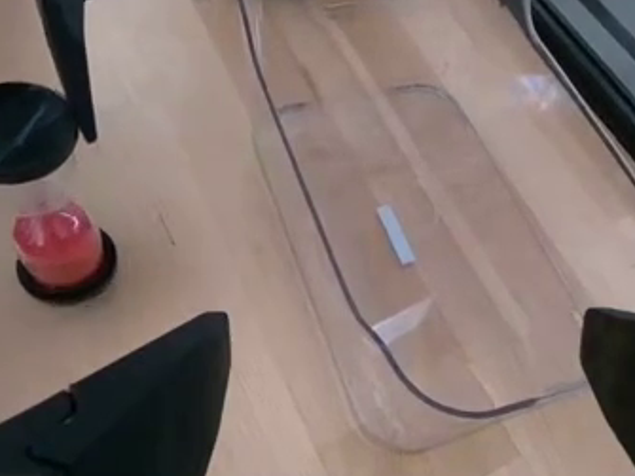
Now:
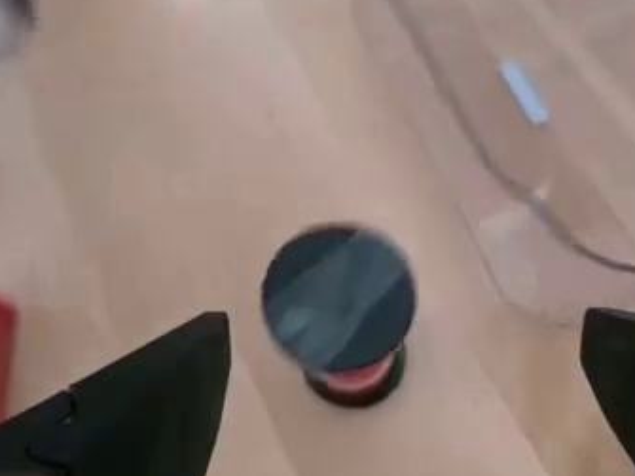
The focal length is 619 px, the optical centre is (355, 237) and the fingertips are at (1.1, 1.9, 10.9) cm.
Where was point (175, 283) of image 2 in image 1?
[32, 378]
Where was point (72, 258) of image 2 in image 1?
out of view
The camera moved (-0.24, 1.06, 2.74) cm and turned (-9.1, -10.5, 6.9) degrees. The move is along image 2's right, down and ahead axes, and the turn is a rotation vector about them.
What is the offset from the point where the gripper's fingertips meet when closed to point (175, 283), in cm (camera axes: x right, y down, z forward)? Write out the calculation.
In image 1: (32, 378)
Lens distortion: small, but the point shifts too little to triangulate reliably
Depth: about 29.6 cm
Right of the camera = (x - centre x) * depth / focal length = (175 - 355) * 29.6 / 619 = -8.6 cm
Down from the camera = (y - centre y) * depth / focal length = (283 - 237) * 29.6 / 619 = 2.2 cm
From the fingertips = (right, down, depth) - fingertips = (-8.6, 2.2, 29.6) - (1.1, 1.9, 10.9) = (-9.7, 0.3, 18.7) cm
Between the fingers? no
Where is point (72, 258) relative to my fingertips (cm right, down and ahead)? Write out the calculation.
In image 1: out of view, so can't triangulate
Depth: about 30.4 cm
Right of the camera = (x - centre x) * depth / focal length = (72 - 355) * 30.4 / 619 = -13.9 cm
Down from the camera = (y - centre y) * depth / focal length = (258 - 237) * 30.4 / 619 = 1.0 cm
From the fingertips = (right, down, depth) - fingertips = (-13.9, 1.0, 30.4) - (1.1, 1.9, 10.9) = (-15.0, -0.9, 19.5) cm
Between the fingers? no
